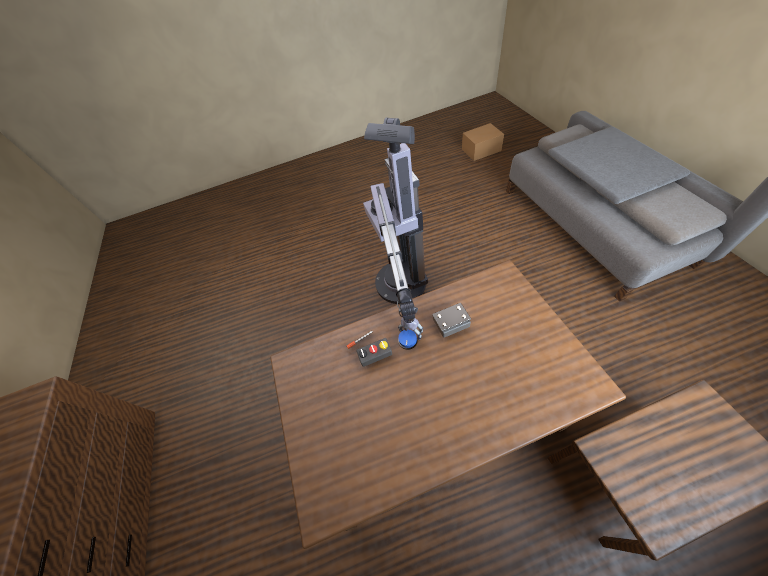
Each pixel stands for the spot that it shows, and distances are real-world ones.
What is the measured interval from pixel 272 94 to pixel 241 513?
13.791ft

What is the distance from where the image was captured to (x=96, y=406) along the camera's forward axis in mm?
2119

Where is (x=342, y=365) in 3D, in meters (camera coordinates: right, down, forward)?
(-0.231, 0.432, 1.789)

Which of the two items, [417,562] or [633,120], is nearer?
[417,562]

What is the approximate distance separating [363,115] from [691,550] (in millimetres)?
5035

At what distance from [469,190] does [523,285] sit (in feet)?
6.68

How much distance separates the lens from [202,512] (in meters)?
2.16

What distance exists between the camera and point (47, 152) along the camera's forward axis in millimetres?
3500

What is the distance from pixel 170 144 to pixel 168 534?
3945mm

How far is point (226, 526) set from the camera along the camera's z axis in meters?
2.10

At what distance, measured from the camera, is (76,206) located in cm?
386.2

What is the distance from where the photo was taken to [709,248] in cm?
235.2

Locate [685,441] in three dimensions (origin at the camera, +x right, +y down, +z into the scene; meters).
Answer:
(1.464, 0.745, 1.559)

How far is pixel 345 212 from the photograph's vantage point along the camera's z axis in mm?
3720

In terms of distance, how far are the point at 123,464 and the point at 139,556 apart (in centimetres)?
55.9

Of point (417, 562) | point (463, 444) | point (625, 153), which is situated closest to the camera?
point (463, 444)

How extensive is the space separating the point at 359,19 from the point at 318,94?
0.91m

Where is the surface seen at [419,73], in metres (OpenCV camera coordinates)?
(0.472, -2.854, 4.271)

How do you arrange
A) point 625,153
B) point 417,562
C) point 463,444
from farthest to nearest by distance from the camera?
point 625,153, point 417,562, point 463,444

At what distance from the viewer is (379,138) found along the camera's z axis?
5.455 feet

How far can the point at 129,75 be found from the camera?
3.28 meters

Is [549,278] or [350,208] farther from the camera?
[350,208]

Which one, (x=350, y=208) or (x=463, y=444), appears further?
(x=350, y=208)
